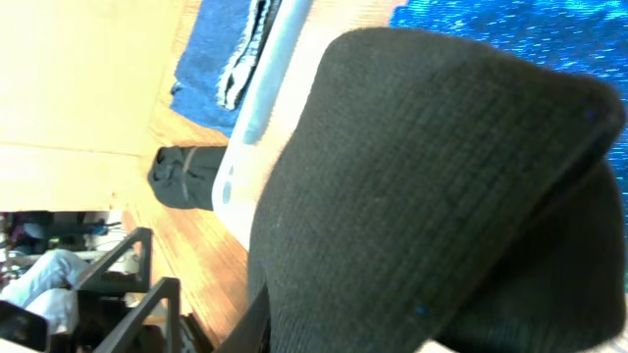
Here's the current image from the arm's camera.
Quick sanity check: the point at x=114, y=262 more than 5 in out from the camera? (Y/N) Y
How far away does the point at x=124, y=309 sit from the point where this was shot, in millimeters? 310
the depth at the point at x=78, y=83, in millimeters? 638
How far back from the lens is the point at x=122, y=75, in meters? 0.682
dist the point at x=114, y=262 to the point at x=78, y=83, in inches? 19.9
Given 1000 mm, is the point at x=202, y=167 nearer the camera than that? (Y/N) Y
